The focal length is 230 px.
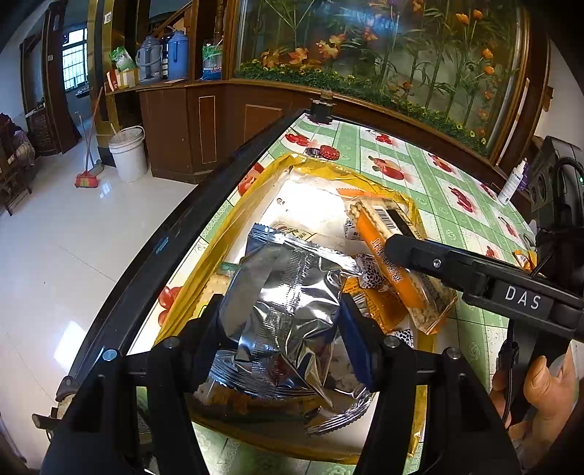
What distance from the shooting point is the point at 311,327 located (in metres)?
0.093

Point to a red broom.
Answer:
(87, 179)

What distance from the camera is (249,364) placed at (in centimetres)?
8.4

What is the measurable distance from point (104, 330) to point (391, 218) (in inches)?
9.78

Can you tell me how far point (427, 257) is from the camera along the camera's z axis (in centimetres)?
10.4

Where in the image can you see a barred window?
(75, 59)

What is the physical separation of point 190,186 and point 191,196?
1370mm

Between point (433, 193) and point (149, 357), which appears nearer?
point (149, 357)

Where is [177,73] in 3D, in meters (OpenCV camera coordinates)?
(-0.663, -1.069, 1.046)

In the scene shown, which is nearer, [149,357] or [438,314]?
[149,357]

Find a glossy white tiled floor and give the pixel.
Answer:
[55,256]

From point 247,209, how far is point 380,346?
0.168m

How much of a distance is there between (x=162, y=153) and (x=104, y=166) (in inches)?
36.66

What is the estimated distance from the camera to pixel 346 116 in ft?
3.560

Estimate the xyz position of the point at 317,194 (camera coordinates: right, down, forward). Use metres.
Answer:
(0.048, -0.059, 0.290)

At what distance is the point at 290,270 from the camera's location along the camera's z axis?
0.352 ft

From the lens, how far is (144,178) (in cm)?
151.4

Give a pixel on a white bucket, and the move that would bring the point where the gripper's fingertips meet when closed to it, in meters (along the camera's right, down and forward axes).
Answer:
[129, 154], offset (-1.134, -0.673, 1.185)

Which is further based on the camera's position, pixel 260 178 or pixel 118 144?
pixel 118 144

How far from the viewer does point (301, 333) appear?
0.299 feet

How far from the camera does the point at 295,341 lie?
0.089m
